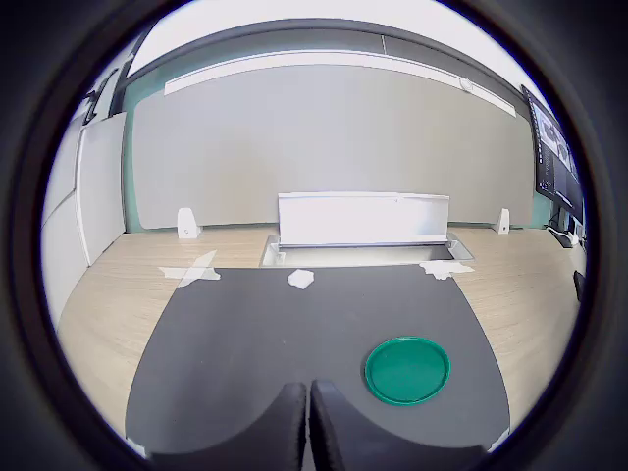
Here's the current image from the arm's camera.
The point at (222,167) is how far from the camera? 44.4 centimetres.
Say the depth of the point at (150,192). 45.8 centimetres.
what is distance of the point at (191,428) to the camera 14.4 centimetres.
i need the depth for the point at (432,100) 38.4 centimetres.
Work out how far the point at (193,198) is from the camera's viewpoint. 47.0 centimetres.
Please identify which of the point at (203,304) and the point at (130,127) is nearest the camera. The point at (203,304).
